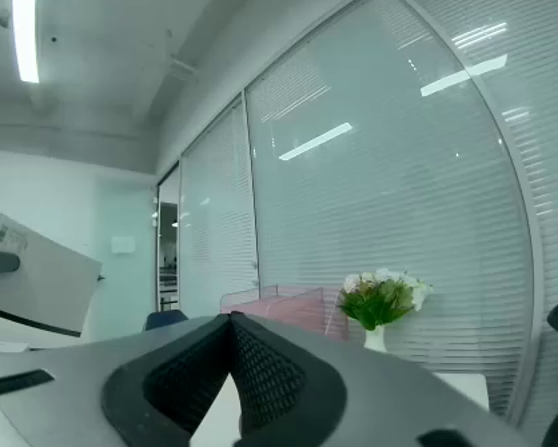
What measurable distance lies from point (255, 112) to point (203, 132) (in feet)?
2.449

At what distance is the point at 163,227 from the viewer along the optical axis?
2.673 m

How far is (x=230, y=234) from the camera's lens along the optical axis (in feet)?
4.214

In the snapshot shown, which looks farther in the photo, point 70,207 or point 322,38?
point 70,207

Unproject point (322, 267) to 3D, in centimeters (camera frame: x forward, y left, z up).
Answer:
(85.1, -18.3, -18.3)

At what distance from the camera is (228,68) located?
1.517m

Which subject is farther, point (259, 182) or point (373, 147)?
point (259, 182)

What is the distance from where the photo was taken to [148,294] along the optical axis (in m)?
2.320

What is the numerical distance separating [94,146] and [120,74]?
1.152 m

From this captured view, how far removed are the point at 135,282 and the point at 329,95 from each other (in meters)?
2.902

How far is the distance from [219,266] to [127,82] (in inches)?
114.05

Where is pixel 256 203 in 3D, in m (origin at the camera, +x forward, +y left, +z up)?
(1.147, 0.124, 0.114)

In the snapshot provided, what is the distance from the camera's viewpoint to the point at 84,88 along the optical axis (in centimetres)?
167.5

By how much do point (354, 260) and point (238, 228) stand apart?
28.43 inches

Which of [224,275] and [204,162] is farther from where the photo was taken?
[204,162]

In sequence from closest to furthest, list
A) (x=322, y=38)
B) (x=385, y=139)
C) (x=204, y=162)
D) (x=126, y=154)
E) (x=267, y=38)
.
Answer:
(x=385, y=139) < (x=322, y=38) < (x=267, y=38) < (x=204, y=162) < (x=126, y=154)

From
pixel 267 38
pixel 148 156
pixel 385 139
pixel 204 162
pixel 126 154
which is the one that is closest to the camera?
pixel 385 139

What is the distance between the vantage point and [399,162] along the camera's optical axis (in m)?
0.680

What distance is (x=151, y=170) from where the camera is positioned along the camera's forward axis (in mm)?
2699

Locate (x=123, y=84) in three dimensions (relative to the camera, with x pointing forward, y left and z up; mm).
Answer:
(1923, 2125, 1999)

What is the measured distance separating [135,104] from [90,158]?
1089 mm

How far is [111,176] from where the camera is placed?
2.191 meters

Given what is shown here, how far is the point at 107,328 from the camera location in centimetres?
181.1
